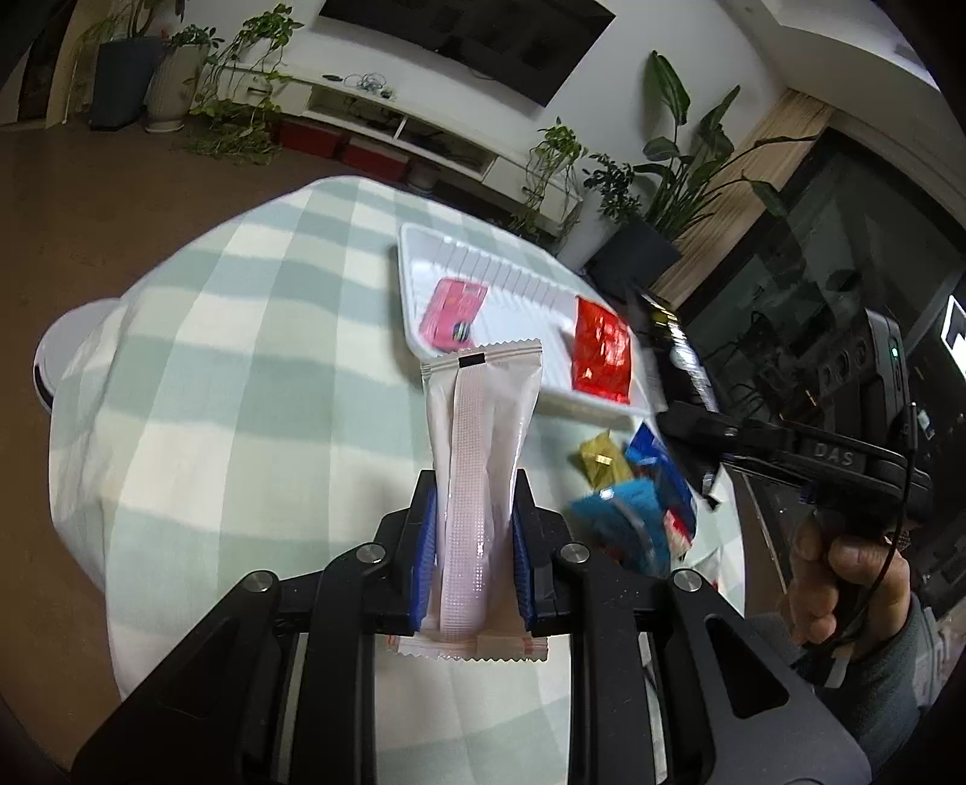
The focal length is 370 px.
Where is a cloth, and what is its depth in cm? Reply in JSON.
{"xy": [241, 339], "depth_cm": 20.6}
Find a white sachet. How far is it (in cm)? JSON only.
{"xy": [483, 435], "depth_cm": 13.0}
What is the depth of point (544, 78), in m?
1.494
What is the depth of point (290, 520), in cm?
16.1
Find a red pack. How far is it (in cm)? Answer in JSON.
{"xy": [604, 351], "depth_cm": 38.5}
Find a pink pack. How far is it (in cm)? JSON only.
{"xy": [452, 314], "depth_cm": 31.1}
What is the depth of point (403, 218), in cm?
43.2
